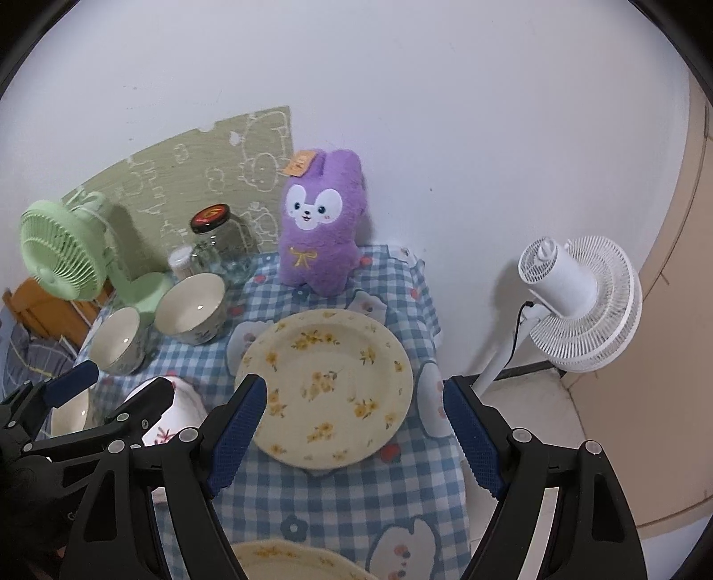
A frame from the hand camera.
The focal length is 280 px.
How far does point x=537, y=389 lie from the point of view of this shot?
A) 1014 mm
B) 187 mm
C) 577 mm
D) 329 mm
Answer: A) 1014 mm
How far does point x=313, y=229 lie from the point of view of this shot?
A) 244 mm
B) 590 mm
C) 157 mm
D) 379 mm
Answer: D) 379 mm
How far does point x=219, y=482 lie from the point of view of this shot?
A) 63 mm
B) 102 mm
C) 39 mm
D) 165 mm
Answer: A) 63 mm
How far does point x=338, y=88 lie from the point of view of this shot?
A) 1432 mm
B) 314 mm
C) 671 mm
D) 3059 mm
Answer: B) 314 mm
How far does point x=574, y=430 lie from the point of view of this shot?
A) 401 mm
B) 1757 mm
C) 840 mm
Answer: C) 840 mm
